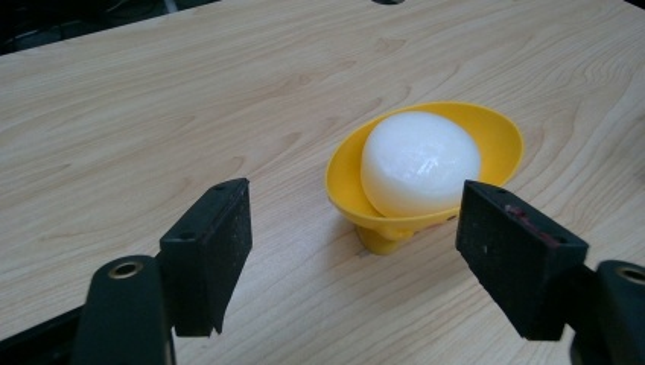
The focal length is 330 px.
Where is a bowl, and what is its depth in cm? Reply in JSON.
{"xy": [384, 231], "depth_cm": 17.6}
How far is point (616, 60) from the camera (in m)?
0.34
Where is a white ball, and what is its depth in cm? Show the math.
Position in the image: (422, 158)
Opposite edges: (362, 164), (479, 164)
Span in the image = 479 - 362 = 117 px
Real span ≈ 6.3 cm
Depth = focal length × real span / span in the image = 330 × 6.3 / 117 = 17.8 cm
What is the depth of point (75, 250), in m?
0.21
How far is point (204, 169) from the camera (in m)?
0.25
